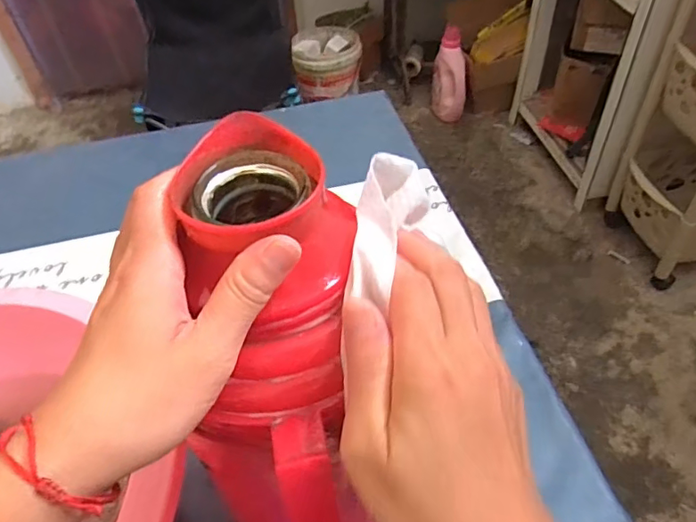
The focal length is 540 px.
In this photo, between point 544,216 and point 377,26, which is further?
point 377,26

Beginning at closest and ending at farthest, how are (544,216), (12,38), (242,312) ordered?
(242,312) < (544,216) < (12,38)

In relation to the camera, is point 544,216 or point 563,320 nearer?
point 563,320

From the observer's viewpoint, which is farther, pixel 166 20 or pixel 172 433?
pixel 166 20

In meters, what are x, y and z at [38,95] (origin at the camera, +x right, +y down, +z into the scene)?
(-1.197, -0.639, 2.097)

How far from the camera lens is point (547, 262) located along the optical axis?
4.655ft

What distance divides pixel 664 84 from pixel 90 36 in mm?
1849

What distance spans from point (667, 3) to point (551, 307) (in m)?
0.698

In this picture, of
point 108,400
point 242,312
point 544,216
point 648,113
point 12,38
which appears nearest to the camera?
point 108,400

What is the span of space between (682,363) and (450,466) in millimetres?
1231

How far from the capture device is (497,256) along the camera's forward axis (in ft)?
4.862

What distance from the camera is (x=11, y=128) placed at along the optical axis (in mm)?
2010

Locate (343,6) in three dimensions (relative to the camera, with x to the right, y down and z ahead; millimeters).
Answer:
(-17, -944, 2013)

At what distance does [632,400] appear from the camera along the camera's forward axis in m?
1.168

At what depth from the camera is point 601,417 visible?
115.8 cm

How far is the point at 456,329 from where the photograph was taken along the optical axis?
0.223 metres

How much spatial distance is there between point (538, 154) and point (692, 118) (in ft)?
2.050

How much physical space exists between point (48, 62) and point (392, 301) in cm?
225.4

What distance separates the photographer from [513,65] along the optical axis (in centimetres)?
171.5

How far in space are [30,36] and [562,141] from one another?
1.854 meters

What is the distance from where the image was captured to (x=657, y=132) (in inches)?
52.89

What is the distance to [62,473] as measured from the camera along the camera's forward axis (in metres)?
0.186

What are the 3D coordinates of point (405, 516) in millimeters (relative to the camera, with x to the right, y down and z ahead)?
(21, 95, 202)
